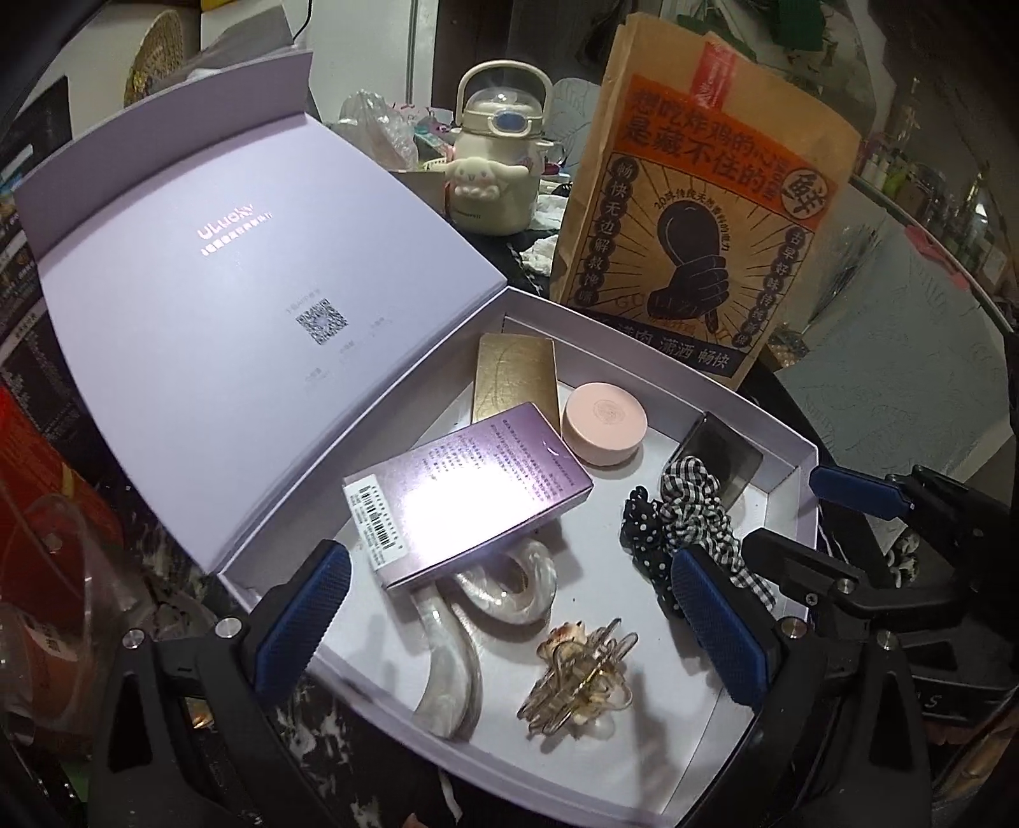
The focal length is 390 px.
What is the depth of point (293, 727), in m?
0.121
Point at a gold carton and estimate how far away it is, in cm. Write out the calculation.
Position in the image: (513, 376)
Edge pixels: (475, 376), (557, 385)
Span in the image = √((557 - 475)² + (385 - 376)²) = 82 px
Real span ≈ 4.4 cm
Depth = focal length × real span / span in the image = 390 × 4.4 / 82 = 20.9 cm
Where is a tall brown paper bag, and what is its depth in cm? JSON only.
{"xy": [701, 211], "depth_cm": 17.0}
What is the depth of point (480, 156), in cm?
29.9
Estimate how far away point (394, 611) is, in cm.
16.3
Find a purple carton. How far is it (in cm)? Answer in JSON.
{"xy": [472, 485], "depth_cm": 14.8}
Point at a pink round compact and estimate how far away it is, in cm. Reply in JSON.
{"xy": [605, 424], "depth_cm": 21.4}
